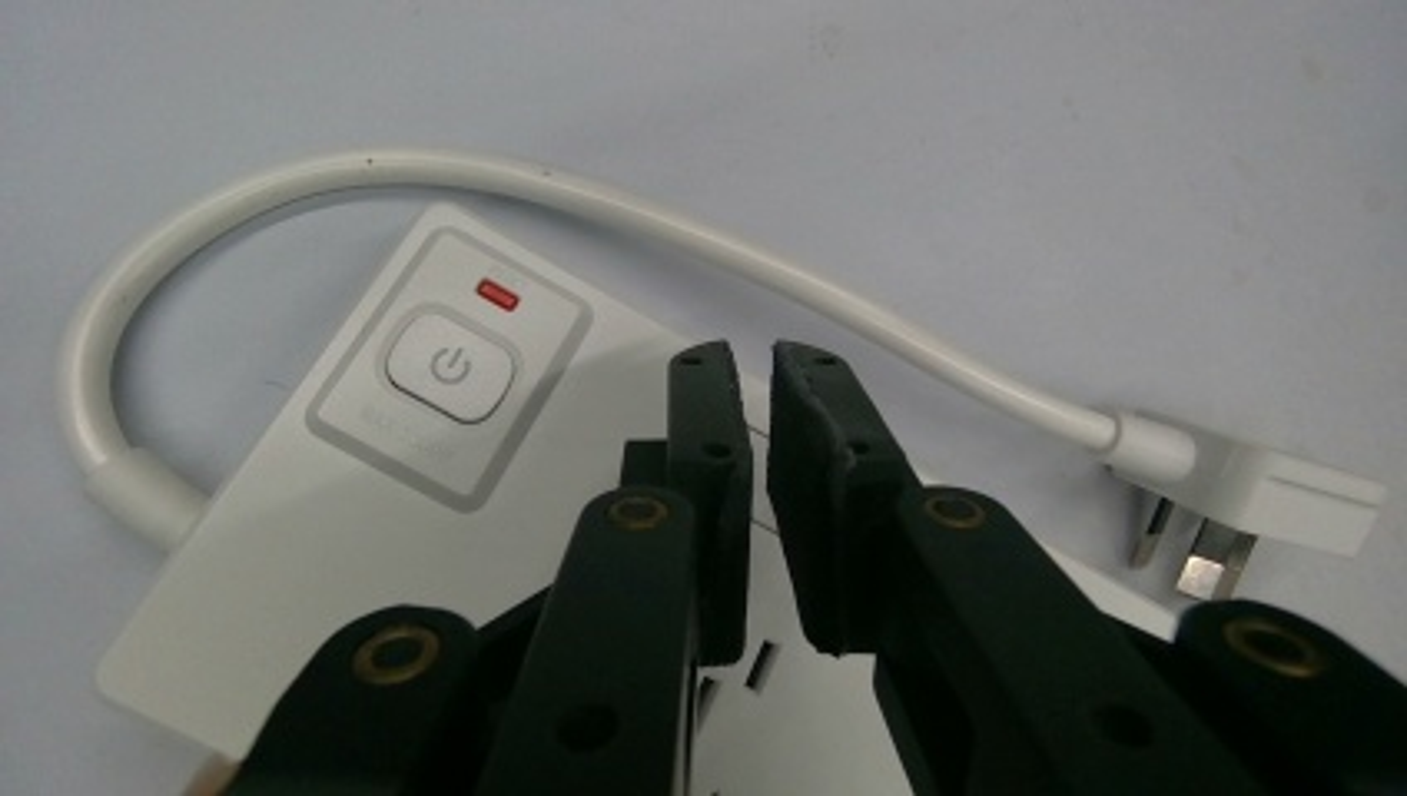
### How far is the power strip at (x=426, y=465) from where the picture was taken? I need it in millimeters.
106 mm

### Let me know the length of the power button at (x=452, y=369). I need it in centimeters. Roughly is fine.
2 cm

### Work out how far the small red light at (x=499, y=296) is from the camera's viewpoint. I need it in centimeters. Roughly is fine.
11 cm

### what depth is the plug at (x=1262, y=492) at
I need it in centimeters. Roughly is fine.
13 cm

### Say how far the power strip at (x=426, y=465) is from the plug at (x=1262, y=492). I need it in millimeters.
146 mm

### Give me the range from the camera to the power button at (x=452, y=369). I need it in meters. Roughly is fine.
0.11 m

